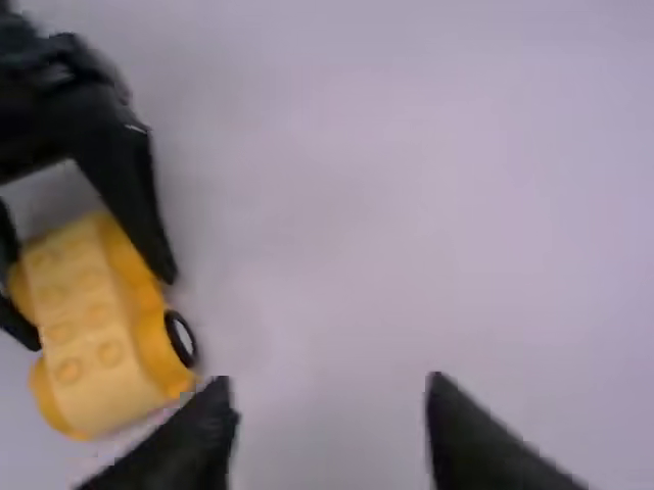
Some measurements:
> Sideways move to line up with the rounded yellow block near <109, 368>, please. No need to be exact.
left 3 in
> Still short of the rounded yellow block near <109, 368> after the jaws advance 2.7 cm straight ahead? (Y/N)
Y
